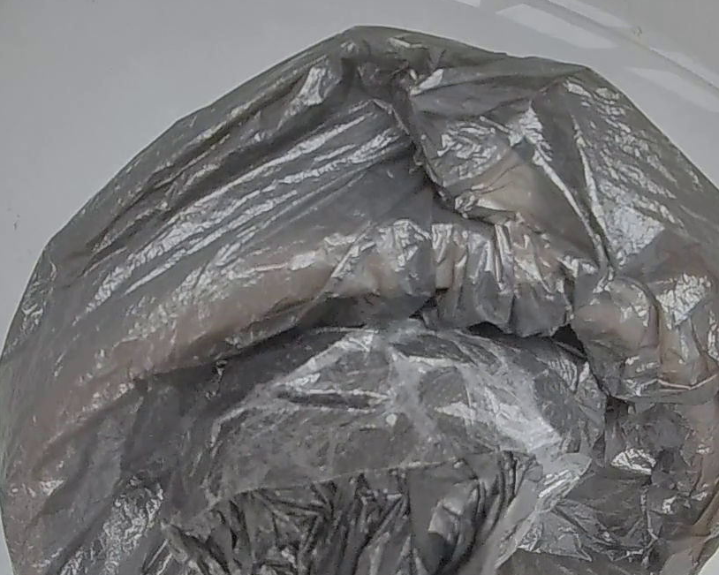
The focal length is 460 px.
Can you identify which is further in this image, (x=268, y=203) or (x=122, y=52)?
(x=122, y=52)

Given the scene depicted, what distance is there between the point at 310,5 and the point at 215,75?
0.242ft

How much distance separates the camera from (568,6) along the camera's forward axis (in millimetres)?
280

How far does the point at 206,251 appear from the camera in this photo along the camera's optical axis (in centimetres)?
7.8

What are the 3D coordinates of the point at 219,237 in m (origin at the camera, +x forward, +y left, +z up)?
(0.079, 0.024, 0.009)

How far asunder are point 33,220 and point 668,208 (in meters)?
0.364

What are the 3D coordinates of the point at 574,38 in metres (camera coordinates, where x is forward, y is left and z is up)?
(0.287, -0.147, 0.181)

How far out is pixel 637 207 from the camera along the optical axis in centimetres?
7.9

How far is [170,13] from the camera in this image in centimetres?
26.4

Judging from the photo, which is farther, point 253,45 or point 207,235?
point 253,45

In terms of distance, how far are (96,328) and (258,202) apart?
1.50 inches

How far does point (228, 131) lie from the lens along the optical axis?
83 millimetres

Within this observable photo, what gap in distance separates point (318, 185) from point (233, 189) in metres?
0.015

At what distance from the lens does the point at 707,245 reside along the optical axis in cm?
8.0

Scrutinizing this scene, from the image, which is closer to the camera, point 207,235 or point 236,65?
point 207,235

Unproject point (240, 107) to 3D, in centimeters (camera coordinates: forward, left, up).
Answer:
(8.4, 2.2, 3.4)

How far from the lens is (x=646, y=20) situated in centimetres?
28.3

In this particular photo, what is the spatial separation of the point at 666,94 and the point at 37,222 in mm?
475

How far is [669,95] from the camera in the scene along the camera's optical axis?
0.302m

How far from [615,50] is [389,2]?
166mm

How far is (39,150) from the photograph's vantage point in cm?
27.9
